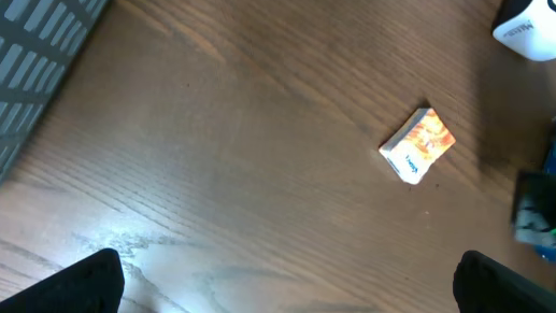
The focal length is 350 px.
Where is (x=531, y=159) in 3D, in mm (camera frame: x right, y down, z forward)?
(338, 4, 452)

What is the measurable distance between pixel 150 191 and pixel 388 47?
309 millimetres

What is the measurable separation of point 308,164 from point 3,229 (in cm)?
30.1

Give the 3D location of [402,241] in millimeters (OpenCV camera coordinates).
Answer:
(150, 102, 418)

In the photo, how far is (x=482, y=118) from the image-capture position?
1.418 ft

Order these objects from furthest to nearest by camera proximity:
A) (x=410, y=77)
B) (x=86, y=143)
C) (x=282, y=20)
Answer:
(x=410, y=77) > (x=282, y=20) > (x=86, y=143)

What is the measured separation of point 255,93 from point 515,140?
0.346m

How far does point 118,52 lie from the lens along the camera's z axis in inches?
13.48

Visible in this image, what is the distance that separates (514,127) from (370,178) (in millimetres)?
214

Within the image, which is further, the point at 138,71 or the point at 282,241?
the point at 282,241

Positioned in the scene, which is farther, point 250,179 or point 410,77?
point 410,77

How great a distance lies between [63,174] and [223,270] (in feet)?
0.602

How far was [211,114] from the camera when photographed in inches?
14.33

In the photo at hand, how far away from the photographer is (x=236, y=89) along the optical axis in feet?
1.206

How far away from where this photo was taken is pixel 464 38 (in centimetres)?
42.1

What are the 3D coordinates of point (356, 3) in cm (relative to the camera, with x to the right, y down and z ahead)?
(9.0, -17.4, 39.0)

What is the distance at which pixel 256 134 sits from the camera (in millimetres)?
375

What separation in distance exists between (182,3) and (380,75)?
0.230 meters

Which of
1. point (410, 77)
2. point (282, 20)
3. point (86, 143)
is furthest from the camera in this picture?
point (410, 77)

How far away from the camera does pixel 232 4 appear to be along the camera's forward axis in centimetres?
36.2

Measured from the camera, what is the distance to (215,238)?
0.372 metres

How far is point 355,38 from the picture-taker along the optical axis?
15.42 inches
